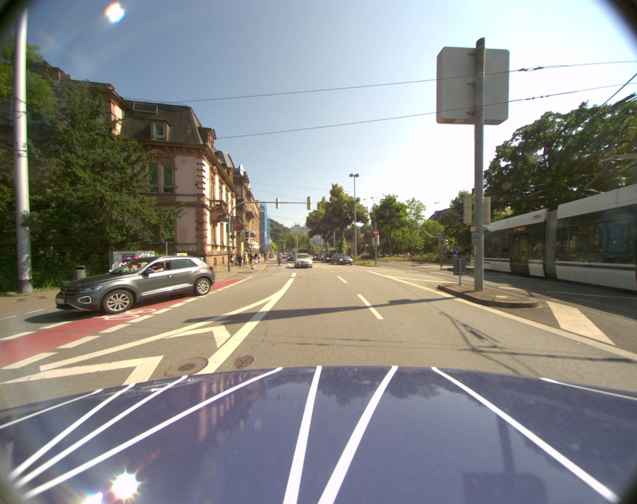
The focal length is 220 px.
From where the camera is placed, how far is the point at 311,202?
19.6 m

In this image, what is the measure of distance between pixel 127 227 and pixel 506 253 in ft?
81.9

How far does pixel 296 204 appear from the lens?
19136 millimetres

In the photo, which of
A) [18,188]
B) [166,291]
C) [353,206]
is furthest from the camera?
[353,206]

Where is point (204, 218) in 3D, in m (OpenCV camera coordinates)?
(-9.34, -2.91, 18.14)

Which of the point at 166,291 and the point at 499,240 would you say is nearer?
the point at 166,291

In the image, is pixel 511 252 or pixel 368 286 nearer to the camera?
pixel 368 286

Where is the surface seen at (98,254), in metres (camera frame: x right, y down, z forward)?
(-13.84, -0.02, 14.00)

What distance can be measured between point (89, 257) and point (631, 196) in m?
24.7

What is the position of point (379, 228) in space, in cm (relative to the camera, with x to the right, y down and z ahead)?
(1353, -591, 5037)

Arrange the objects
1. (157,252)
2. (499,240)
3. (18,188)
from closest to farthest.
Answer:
(18,188) < (499,240) < (157,252)

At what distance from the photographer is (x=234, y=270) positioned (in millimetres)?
21518

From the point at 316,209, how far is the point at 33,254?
4155 cm

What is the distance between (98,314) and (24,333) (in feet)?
4.44

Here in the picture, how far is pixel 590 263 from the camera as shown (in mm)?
8653

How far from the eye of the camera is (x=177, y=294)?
755 centimetres

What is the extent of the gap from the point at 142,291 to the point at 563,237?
55.2ft

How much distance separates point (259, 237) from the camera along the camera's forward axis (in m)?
74.9

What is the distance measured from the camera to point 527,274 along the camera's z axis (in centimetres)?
1247

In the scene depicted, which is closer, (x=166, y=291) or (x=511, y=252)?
(x=166, y=291)

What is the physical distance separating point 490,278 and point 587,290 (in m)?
5.68

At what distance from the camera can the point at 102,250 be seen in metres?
13.2

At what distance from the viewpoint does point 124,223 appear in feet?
36.5
